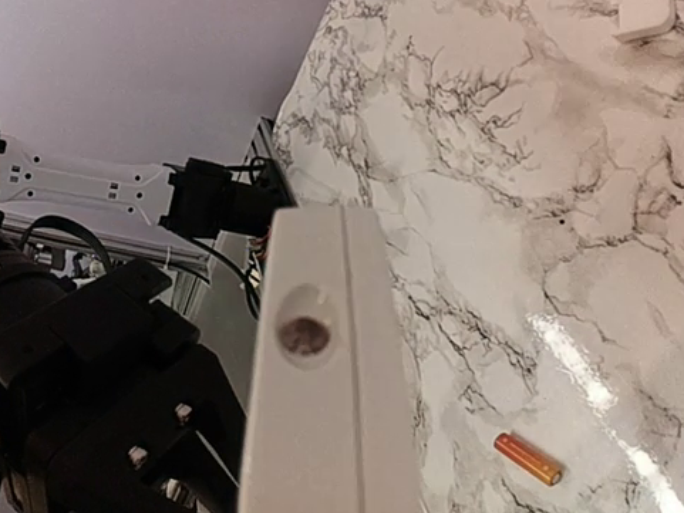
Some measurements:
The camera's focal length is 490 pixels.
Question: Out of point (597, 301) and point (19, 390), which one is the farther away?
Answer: point (597, 301)

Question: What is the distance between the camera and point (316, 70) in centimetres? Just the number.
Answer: 58.6

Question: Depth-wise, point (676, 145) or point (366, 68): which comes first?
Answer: point (676, 145)

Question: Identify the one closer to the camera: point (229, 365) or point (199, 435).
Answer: point (199, 435)

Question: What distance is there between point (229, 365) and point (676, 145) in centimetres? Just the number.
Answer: 60.7

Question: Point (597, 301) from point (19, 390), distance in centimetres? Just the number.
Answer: 23.6

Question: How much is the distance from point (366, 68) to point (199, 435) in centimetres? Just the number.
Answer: 41.3

